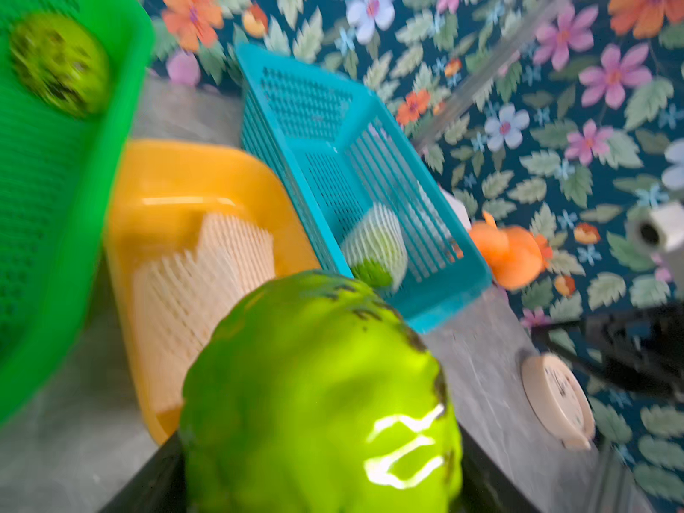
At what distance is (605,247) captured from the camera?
588mm

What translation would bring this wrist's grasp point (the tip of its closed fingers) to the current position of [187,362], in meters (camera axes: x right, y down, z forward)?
(-0.093, 0.012, 0.081)

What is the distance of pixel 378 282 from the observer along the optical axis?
33.6 centimetres

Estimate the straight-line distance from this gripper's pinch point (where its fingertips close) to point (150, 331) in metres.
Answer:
0.139

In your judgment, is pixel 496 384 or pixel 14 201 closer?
pixel 14 201

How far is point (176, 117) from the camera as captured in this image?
0.357m

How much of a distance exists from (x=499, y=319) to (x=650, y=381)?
383 mm

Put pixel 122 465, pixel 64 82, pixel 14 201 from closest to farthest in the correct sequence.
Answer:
pixel 122 465 → pixel 14 201 → pixel 64 82

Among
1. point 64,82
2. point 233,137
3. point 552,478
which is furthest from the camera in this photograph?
point 552,478

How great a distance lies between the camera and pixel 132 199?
0.259m

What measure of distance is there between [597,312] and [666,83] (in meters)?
0.388

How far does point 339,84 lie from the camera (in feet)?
1.421

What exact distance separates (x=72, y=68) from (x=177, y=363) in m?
0.254

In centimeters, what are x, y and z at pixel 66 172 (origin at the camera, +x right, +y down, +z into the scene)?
(-24.8, -7.1, 24.3)

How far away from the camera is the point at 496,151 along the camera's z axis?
69.6cm

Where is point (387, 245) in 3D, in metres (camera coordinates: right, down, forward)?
(0.052, -0.012, 0.340)

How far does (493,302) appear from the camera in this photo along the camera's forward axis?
61.5 centimetres

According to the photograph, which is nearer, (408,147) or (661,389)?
(661,389)

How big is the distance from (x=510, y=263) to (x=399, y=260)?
0.386 m

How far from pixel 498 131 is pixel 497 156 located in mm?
53

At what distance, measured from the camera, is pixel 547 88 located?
2.024 feet

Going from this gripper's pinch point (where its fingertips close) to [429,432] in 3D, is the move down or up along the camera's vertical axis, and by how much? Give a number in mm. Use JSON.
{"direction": "up", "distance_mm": 20}

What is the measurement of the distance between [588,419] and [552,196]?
401mm

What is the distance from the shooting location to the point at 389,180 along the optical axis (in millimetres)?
475

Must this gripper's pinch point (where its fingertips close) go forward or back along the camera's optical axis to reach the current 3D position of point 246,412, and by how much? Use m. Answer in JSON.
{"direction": "back", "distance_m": 0.042}

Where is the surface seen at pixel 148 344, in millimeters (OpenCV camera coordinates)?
(-120, 51, 170)

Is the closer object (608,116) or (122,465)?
(122,465)
